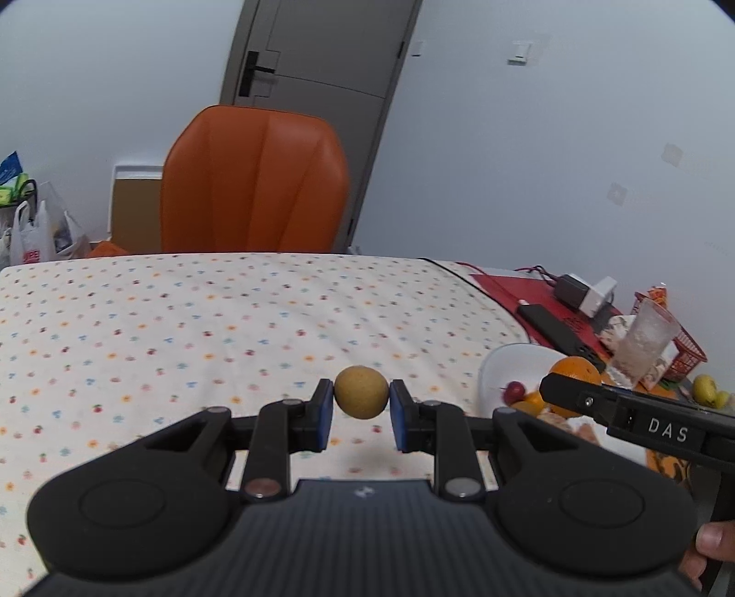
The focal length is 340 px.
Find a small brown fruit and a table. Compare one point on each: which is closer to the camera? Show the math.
Small brown fruit: at (361, 391), depth ≈ 15.0 cm
Table: at (183, 321), depth ≈ 29.7 cm
Compare the depths: 15.0 < 29.7
Closer: small brown fruit
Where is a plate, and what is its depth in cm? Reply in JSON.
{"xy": [510, 368], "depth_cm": 32.5}
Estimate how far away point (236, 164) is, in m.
0.797
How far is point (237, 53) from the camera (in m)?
1.209
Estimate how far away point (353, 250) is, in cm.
212.9
